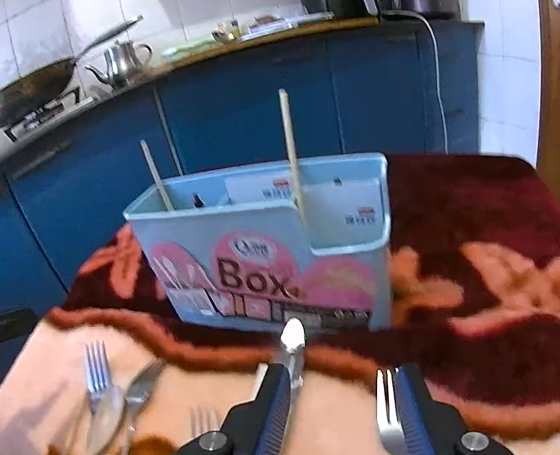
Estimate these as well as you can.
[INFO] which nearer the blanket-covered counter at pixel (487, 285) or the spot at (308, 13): the blanket-covered counter at pixel (487, 285)
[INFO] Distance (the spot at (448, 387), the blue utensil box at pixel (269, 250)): 139 mm
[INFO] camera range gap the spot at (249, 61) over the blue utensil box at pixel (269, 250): 591 mm
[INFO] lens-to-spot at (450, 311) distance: 255 mm
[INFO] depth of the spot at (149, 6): 1047 mm
